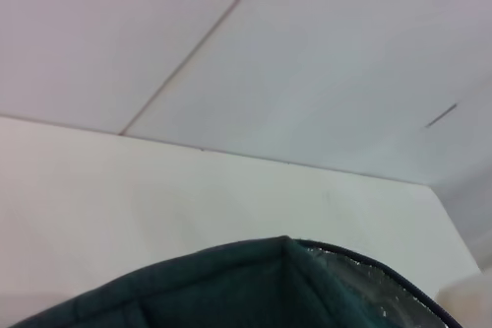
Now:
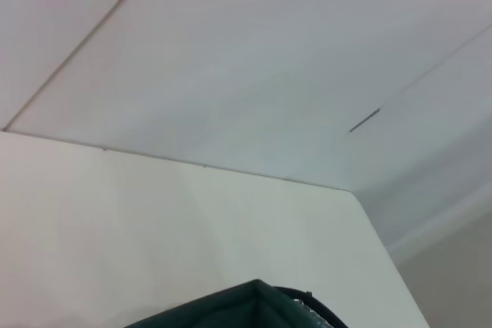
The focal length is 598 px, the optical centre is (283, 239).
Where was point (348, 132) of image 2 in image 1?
[425, 128]
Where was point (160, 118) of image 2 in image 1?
[250, 120]
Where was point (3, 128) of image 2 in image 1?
[119, 133]
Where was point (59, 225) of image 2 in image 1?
[166, 215]
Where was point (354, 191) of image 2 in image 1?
[432, 185]
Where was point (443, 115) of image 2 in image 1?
out of view
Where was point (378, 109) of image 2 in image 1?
[454, 105]
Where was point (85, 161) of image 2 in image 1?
[185, 159]
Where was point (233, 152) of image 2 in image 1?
[314, 149]
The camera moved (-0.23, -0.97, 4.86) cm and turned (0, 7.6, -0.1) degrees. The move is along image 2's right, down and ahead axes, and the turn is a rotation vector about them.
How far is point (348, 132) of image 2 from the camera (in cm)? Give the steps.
Same point in image 1: (425, 128)
Lens distortion: small
With the camera's turn undone = (425, 128) rotated by (0, -7.6, 0.1) degrees = (343, 131)
Disparity in x = 343 − 348 = -5 px, too small to triangulate
Depth ≈ 70.0 cm
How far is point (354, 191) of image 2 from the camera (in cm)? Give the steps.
Same point in image 1: (432, 185)
Lens distortion: small
With the camera's turn undone = (432, 185) rotated by (0, -7.6, 0.1) degrees = (350, 186)
Disparity in y = 186 − 191 = -5 px, too small to triangulate
Depth ≈ 92.5 cm
